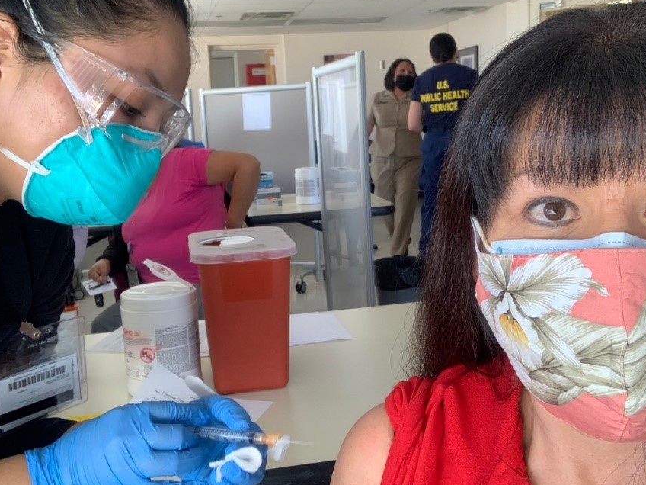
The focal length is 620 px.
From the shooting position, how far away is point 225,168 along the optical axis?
2698 millimetres

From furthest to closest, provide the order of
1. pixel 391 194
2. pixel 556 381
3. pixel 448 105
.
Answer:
pixel 391 194 → pixel 448 105 → pixel 556 381

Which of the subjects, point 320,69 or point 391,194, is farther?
point 391,194

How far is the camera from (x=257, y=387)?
4.38 feet

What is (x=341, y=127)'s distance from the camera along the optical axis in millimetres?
2911

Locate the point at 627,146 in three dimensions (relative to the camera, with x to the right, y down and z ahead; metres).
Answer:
(0.37, -0.12, 0.75)

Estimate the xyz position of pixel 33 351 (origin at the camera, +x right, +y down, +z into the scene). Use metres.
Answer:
(-0.56, 0.21, 1.21)

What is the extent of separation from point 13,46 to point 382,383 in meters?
0.94

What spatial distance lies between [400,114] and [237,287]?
4.84 meters

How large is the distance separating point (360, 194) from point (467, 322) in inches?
67.8

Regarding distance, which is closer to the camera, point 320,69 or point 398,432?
point 398,432

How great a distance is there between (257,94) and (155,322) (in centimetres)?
331

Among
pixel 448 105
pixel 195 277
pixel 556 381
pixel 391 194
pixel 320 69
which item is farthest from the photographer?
pixel 391 194

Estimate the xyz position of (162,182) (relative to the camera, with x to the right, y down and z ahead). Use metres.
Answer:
(-0.66, -0.25, 2.56)

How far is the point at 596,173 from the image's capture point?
2.50 feet

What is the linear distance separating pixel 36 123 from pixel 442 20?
1000 centimetres

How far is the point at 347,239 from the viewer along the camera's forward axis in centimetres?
308

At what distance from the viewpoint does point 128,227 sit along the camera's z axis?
8.53 ft

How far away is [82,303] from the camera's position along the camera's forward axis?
4.42 metres

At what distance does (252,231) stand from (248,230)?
0.06 ft

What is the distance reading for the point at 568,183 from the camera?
78 cm

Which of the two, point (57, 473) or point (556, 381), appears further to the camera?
point (57, 473)

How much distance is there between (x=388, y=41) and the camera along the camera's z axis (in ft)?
36.7
